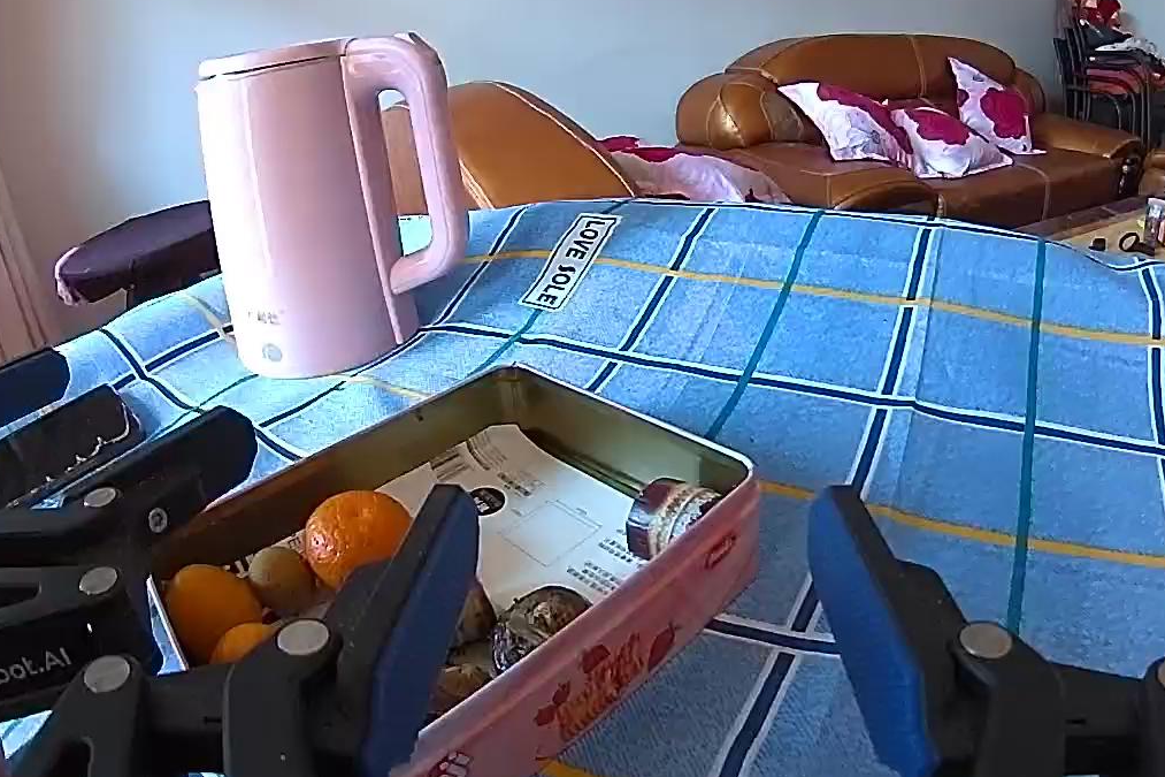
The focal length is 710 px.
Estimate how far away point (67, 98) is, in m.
1.589
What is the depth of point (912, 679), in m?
0.073
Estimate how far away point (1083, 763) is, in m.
0.061
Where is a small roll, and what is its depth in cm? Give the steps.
Location: (671, 509)
Endpoints: (627, 545), (693, 484)
Size in the image = sqrt((693 - 627)^2 + (545 - 484)^2) = 90 px
Physical size: about 3.4 cm
Distance from the camera = focal length * physical size / size in the image = 710 * 3.4 / 90 = 26.8 cm
